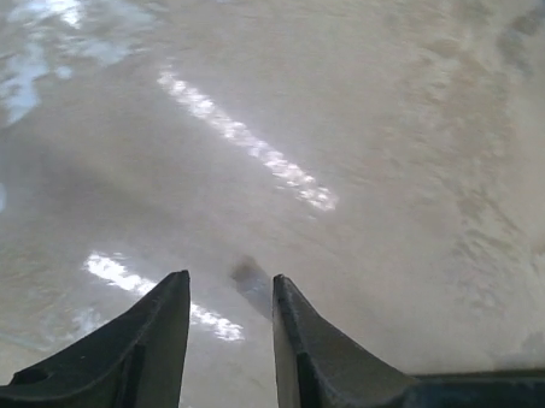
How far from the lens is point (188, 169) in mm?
211

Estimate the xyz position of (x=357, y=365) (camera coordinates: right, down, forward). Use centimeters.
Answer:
(1.4, 2.8, 8.1)

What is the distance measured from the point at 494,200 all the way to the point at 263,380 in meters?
0.174

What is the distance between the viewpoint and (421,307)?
28.5cm

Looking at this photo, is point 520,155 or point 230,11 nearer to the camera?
point 230,11

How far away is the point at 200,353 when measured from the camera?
0.772ft

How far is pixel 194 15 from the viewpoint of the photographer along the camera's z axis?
0.645 feet

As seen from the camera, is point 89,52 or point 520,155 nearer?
point 89,52

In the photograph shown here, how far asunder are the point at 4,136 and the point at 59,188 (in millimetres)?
29

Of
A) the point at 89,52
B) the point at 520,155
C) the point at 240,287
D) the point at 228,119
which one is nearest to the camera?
the point at 89,52

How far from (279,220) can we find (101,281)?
8.8 cm

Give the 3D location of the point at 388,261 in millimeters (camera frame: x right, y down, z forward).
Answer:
(65, 33, 267)

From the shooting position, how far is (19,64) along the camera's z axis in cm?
17.6

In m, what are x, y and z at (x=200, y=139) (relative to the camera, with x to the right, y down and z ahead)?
(-0.032, -0.029, 0.210)

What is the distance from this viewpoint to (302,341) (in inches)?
3.61

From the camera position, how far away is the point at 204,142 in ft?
0.692

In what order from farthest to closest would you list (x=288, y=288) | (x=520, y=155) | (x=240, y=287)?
(x=520, y=155), (x=240, y=287), (x=288, y=288)

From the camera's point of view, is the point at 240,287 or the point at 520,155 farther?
the point at 520,155

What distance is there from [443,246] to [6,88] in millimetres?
238

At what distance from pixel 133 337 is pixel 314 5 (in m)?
0.177

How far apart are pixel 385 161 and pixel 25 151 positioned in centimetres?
17.1

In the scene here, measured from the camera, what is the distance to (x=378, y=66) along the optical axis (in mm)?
235

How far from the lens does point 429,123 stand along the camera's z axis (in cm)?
25.5
